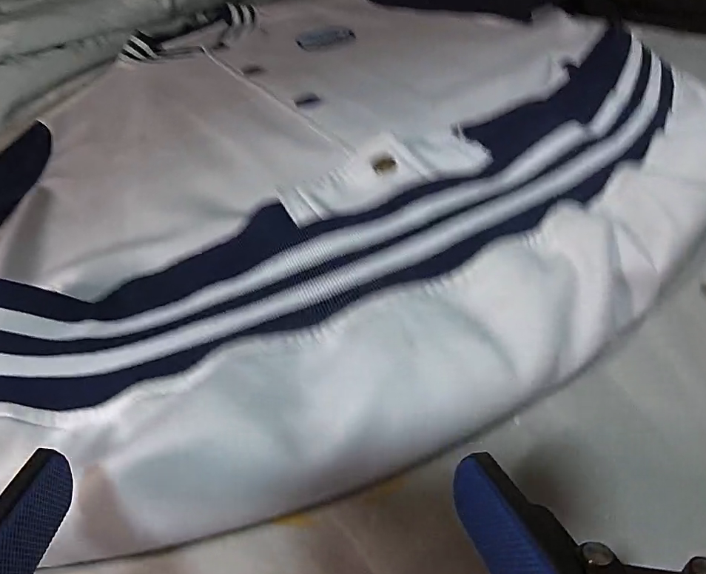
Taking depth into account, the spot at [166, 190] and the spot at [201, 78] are 19.5 centimetres apart.
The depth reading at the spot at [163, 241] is 22.8 centimetres.
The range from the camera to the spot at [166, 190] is 26.5 centimetres.
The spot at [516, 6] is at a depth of 38.1 centimetres.
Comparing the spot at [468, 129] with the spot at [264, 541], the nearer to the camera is the spot at [264, 541].
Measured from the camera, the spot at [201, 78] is 39.5 centimetres away.
